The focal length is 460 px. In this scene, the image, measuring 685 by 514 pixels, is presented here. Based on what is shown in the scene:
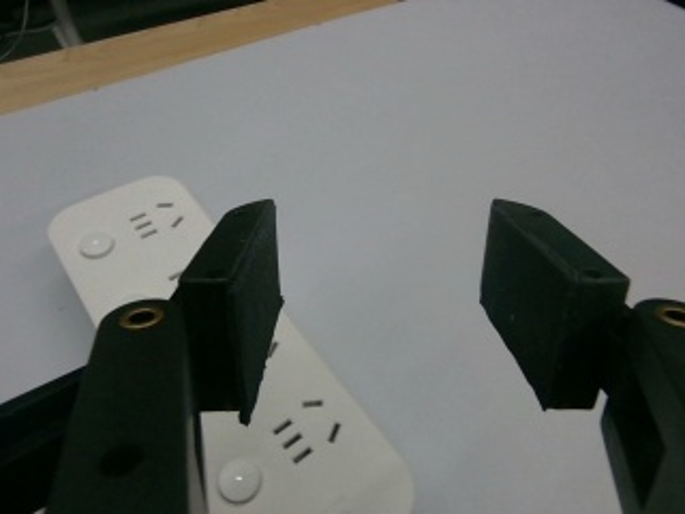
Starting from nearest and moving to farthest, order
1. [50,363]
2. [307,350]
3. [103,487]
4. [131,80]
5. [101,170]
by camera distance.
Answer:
1. [103,487]
2. [307,350]
3. [50,363]
4. [101,170]
5. [131,80]

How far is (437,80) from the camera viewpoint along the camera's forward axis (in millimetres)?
398

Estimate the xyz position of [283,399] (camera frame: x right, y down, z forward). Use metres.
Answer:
(-0.023, 0.055, 0.180)

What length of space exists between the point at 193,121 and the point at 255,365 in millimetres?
285

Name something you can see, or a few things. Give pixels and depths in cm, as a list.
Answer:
- power strip [127,230]: 22.6 cm

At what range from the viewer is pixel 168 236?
0.741ft

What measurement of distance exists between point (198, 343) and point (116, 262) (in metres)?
0.156

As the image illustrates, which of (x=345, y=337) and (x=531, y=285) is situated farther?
(x=345, y=337)

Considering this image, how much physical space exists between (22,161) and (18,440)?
28.9cm

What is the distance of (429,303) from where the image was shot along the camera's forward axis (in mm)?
252

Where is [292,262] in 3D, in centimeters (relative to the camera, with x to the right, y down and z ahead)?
(-2.8, 0.3, 26.2)

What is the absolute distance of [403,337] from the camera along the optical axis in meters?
0.238

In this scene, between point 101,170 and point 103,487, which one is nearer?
point 103,487

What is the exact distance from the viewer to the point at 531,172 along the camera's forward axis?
0.331 metres

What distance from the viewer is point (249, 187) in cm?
29.6

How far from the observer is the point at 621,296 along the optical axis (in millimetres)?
76

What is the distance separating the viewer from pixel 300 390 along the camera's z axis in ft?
0.600

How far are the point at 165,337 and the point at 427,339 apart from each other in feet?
0.604
